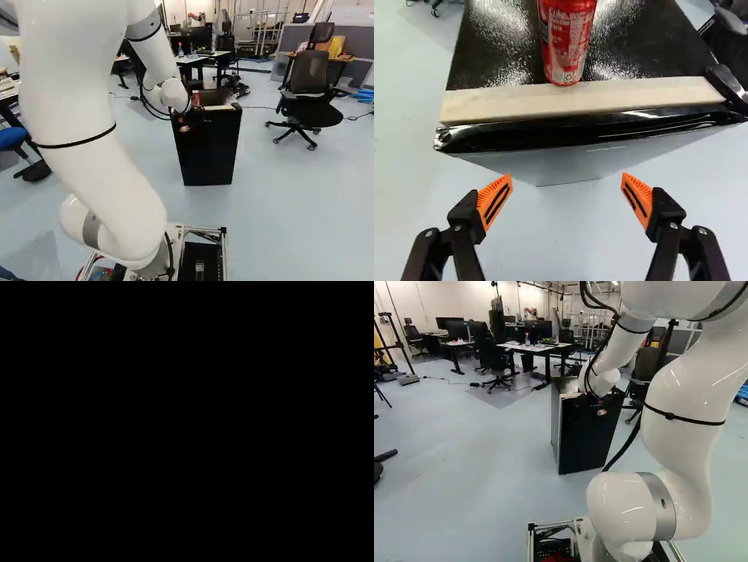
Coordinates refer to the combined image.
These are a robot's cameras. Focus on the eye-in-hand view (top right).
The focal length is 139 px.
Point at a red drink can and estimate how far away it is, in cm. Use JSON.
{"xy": [566, 44], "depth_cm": 15.1}
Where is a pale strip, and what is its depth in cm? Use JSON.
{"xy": [619, 95], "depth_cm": 20.7}
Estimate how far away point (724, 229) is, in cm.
90.0
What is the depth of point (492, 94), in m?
0.191
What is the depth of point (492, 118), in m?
0.182
